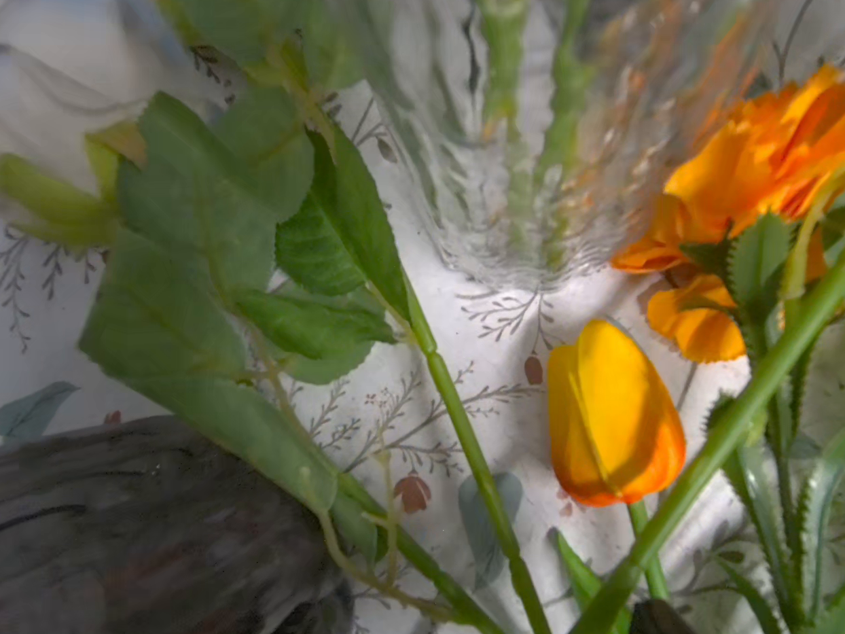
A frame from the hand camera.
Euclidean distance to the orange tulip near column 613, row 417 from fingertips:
5cm
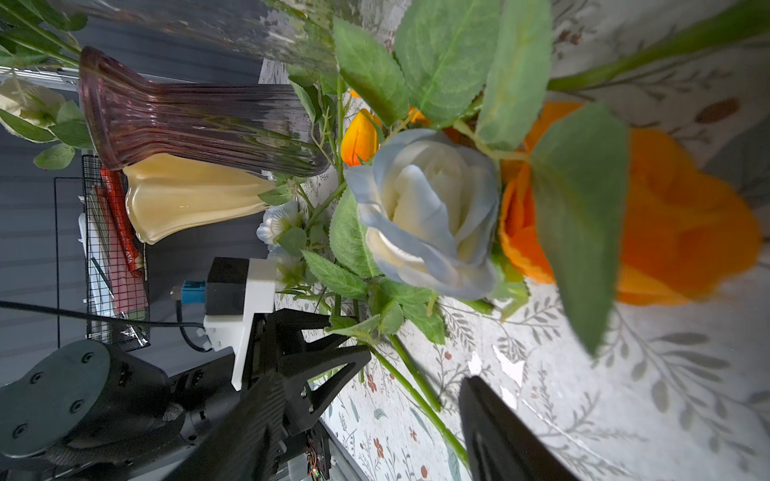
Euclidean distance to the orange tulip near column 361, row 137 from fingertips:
18cm
